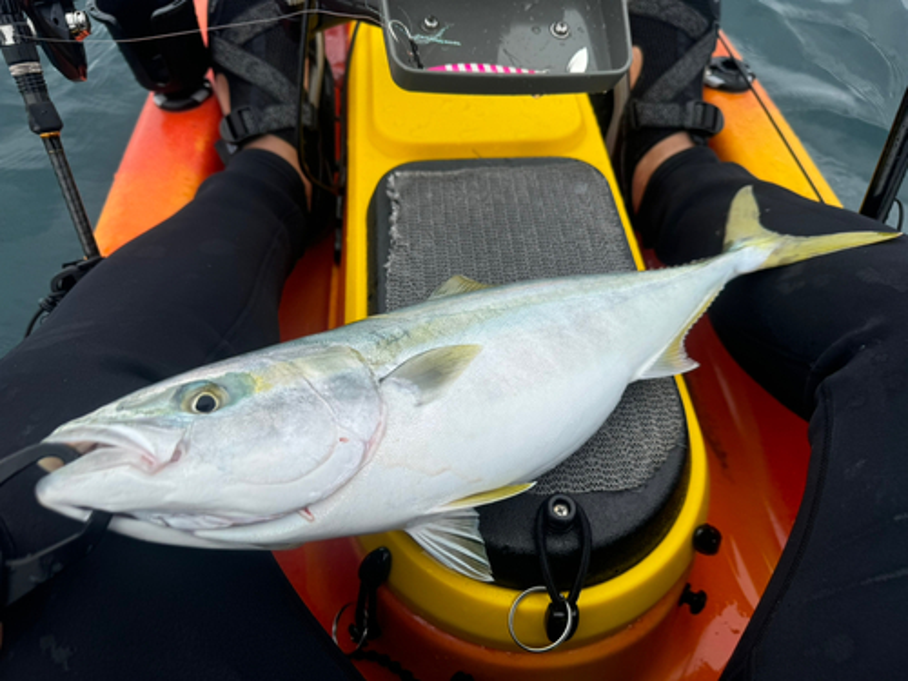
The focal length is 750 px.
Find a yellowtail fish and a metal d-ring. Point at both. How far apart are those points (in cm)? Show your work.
Yellowtail fish: at (402, 407), depth ~ 50.9 cm
Metal d-ring: at (514, 609), depth ~ 55.4 cm
Difference across the image ~ 17.3 cm
Depth difference = 55.4 - 50.9 = 4.5 cm
Distance = sqrt(difference across the image**2 + depth difference**2) = sqrt(17.3**2 + 4.5**2) = 17.9 cm
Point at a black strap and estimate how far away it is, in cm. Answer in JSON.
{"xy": [562, 522], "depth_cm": 55.0}
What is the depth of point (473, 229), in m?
0.77
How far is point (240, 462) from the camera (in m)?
0.45
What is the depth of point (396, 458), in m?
0.49
